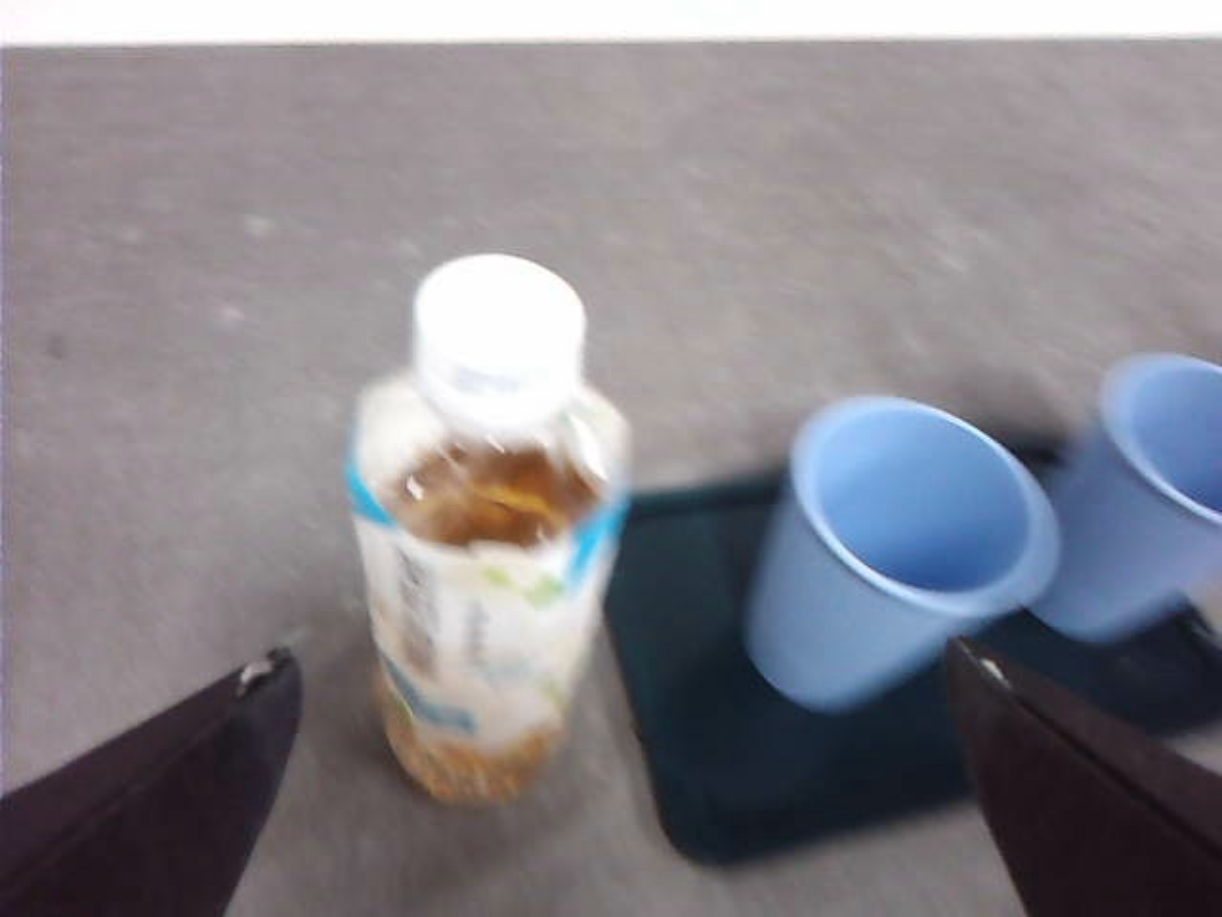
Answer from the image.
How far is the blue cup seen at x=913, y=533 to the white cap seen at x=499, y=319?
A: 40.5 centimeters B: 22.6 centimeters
B
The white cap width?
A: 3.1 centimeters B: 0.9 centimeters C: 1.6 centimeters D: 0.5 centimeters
A
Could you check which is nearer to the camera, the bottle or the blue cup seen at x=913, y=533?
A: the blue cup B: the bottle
B
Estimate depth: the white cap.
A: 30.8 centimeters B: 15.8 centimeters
B
